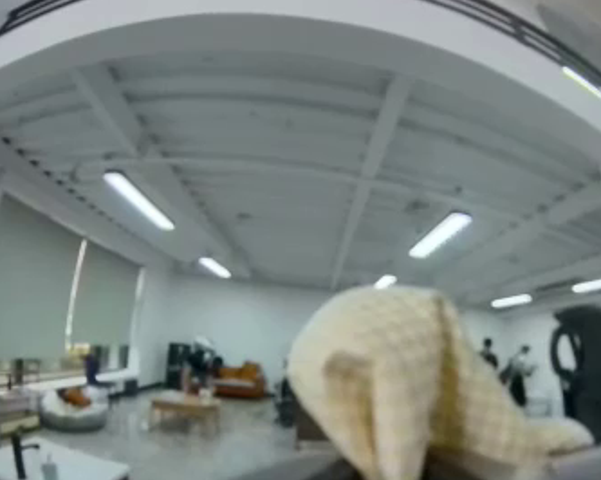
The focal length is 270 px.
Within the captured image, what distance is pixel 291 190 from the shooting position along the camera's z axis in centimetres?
299.9

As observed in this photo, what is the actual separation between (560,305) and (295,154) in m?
5.49

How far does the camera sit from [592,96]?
1.06m

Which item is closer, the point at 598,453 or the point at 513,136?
the point at 598,453

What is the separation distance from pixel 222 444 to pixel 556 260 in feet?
18.03

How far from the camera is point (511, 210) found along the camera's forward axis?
2338mm

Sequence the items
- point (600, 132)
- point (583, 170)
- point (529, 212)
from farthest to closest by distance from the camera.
1. point (529, 212)
2. point (583, 170)
3. point (600, 132)

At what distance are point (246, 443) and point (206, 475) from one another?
3.121ft

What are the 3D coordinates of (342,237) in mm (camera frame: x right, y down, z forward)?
(585, -49, 3966)

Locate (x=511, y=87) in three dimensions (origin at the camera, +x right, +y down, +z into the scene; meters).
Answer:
(0.940, -0.823, 1.044)

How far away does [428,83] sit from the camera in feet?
4.88

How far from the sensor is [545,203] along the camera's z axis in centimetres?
203.4

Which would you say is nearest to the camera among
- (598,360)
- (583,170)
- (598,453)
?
(598,453)

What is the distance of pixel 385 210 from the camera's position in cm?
302.8

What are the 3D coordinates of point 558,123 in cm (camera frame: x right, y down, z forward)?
(132.1, -75.6, 107.1)

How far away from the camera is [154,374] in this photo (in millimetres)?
5357

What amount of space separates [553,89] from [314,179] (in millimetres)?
2062

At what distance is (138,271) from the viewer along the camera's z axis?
17.719 ft

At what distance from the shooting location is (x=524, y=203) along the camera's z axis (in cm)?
217.1

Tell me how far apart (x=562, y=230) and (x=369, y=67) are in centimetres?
282.2

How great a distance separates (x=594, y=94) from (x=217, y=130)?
8.881 ft

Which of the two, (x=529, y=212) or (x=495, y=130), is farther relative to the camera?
(x=529, y=212)

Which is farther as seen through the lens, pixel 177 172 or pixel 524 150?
pixel 177 172
